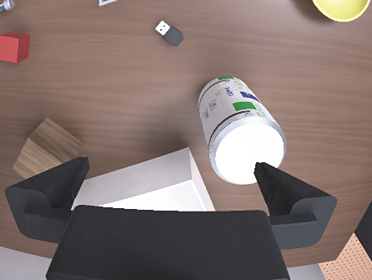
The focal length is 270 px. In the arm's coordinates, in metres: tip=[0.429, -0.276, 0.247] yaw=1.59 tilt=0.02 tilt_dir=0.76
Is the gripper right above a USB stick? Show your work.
USB stick: at (170, 33)
Where the gripper would land: (171, 71)
Error right in the image ≈ -0.003 m
Error up in the image ≈ 0.044 m
Image right, in the arm's axes = (cos(yaw), sin(yaw)) = (cos(1.59), sin(1.59)) = (-0.019, 1.000)
Image up, in the arm's axes = (-sin(yaw), cos(yaw)) = (-1.000, -0.019)
Move = error right × image right + error up × image up = -0.003 × (-0.019, 1.000) + 0.044 × (-1.000, -0.019) = (-0.044, -0.004) m
Target = tip + move = (0.429, -0.276) + (-0.044, -0.004) = (0.385, -0.280) m
Length of the move = √((-0.044)² + (-0.004)²) = 0.044 m
Lined up (within 0.02 m)? 0.044 ≥ 0.02, so no
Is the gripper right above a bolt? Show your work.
Bolt: at (0, 8)
Where the gripper would land: (171, 71)
Error right in the image ≈ -0.208 m
Error up in the image ≈ 0.083 m
Image right, in the arm's axes = (cos(yaw), sin(yaw)) = (cos(1.59), sin(1.59)) = (-0.019, 1.000)
Image up, in the arm's axes = (-sin(yaw), cos(yaw)) = (-1.000, -0.019)
Move = error right × image right + error up × image up = -0.208 × (-0.019, 1.000) + 0.083 × (-1.000, -0.019) = (-0.079, -0.210) m
Target = tip + move = (0.429, -0.276) + (-0.079, -0.210) = (0.350, -0.486) m
Length of the move = √((-0.079)² + (-0.210)²) = 0.224 m
Lined up (within 0.02 m)? 0.224 ≥ 0.02, so no
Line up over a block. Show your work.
Block: at (46, 150)
Where the gripper would land: (171, 71)
Error right in the image ≈ -0.142 m
Error up in the image ≈ -0.076 m
Image right, in the arm's axes = (cos(yaw), sin(yaw)) = (cos(1.59), sin(1.59)) = (-0.019, 1.000)
Image up, in the arm's axes = (-sin(yaw), cos(yaw)) = (-1.000, -0.019)
Move = error right × image right + error up × image up = -0.142 × (-0.019, 1.000) + (-0.076) × (-1.000, -0.019) = (0.079, -0.141) m
Target = tip + move = (0.429, -0.276) + (0.079, -0.141) = (0.508, -0.417) m
Length of the move = √(0.079² + (-0.141)²) = 0.162 m
Lined up already (within 0.02 m)? 0.162 ≥ 0.02, so no
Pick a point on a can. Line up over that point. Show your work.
Can: at (238, 130)
Where the gripper would land: (171, 71)
Error right in the image ≈ 0.052 m
Error up in the image ≈ -0.013 m
Image right, in the arm's axes = (cos(yaw), sin(yaw)) = (cos(1.59), sin(1.59)) = (-0.019, 1.000)
Image up, in the arm's axes = (-sin(yaw), cos(yaw)) = (-1.000, -0.019)
Move = error right × image right + error up × image up = 0.052 × (-0.019, 1.000) + (-0.013) × (-1.000, -0.019) = (0.012, 0.052) m
Target = tip + move = (0.429, -0.276) + (0.012, 0.052) = (0.441, -0.224) m
Length of the move = √(0.012² + 0.052²) = 0.053 m
Lined up already (within 0.02 m)? 0.053 ≥ 0.02, so no
